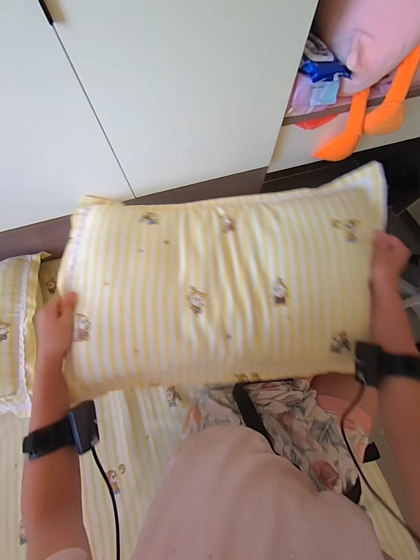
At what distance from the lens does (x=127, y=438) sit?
1.688ft

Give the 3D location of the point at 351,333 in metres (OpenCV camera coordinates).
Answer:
(0.267, 0.102, 0.398)

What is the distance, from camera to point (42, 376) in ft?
1.111

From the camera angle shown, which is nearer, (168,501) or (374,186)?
(168,501)

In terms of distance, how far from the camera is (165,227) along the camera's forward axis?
44.9 centimetres

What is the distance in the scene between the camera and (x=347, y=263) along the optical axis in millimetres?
396

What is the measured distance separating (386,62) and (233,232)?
0.413 meters

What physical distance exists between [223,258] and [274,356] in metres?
0.219

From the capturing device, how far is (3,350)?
47.2 cm

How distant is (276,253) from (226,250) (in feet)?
0.323

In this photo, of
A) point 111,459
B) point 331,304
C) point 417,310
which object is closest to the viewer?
point 331,304

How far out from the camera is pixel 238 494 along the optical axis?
225mm

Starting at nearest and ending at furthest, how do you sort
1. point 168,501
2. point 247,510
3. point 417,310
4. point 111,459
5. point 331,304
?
1. point 247,510
2. point 168,501
3. point 331,304
4. point 111,459
5. point 417,310

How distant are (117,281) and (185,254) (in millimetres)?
139

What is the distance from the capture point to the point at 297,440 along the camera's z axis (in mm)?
461

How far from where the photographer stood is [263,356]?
0.422m

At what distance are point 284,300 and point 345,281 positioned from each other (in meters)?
0.114

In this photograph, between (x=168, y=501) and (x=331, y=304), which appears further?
(x=331, y=304)

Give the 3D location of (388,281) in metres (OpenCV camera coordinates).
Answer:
(0.329, 0.002, 0.387)

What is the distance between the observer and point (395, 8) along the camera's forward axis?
336 mm

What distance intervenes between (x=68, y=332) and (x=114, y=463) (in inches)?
14.37

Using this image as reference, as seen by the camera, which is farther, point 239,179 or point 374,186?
point 239,179

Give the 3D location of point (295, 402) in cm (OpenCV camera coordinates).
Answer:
(20.3, 29.3, 50.1)
